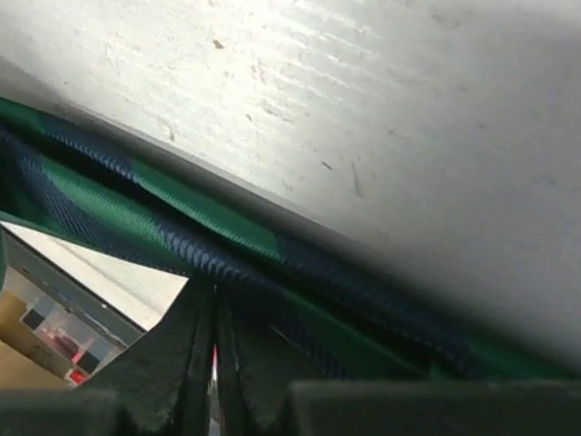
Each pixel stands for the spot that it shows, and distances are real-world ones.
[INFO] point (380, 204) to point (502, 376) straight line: 3 cm.
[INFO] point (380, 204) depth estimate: 8 cm.
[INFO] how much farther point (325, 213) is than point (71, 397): 6 cm.
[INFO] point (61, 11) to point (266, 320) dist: 6 cm.
